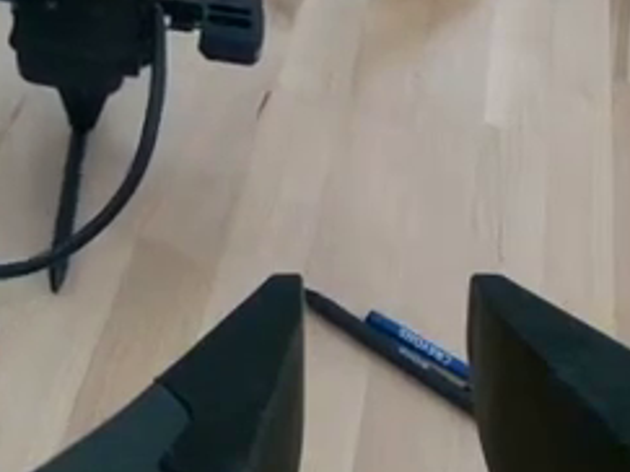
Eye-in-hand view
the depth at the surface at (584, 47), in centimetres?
It's about 63.5 cm away.

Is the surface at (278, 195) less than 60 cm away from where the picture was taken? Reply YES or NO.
YES

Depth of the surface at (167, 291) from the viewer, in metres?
Estimated at 0.458 m.

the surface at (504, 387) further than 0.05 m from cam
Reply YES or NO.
YES

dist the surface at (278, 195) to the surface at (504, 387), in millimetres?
Somewhere around 416 mm.

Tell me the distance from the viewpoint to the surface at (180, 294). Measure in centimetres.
Estimated at 45.8 cm.

